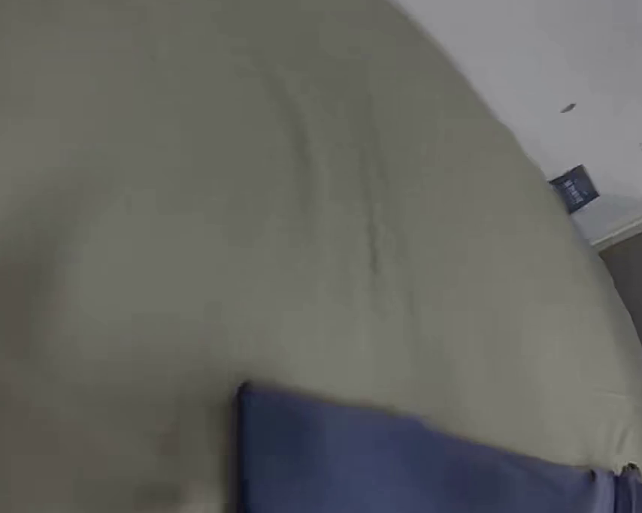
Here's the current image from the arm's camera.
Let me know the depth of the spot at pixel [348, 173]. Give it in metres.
0.34 m
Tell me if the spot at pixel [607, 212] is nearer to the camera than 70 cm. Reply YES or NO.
NO
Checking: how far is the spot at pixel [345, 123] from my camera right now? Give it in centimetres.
37 cm
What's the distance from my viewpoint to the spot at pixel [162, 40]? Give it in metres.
0.26 m
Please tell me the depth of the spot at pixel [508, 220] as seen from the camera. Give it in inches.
24 in
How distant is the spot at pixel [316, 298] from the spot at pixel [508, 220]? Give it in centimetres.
48 cm
